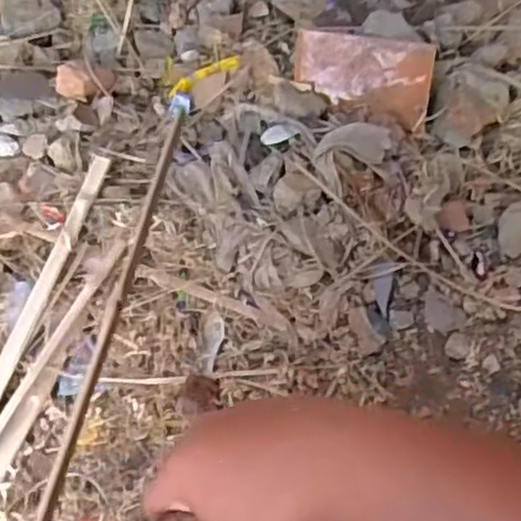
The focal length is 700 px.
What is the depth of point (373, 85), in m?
1.00
